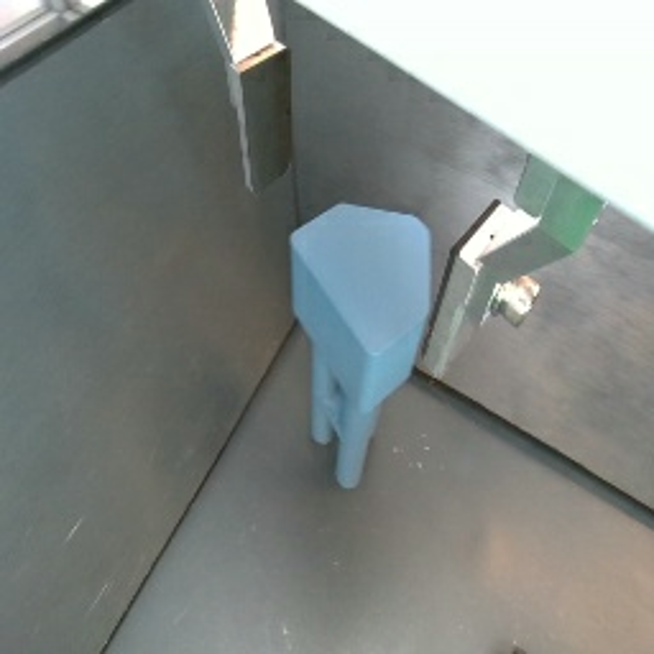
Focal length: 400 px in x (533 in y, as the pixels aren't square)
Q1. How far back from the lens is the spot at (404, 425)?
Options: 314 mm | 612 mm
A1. 314 mm

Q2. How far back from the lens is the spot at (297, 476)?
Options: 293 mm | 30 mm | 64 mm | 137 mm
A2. 293 mm

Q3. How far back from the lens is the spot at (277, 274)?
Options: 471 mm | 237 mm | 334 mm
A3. 334 mm

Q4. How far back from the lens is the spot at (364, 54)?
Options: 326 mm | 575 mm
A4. 326 mm

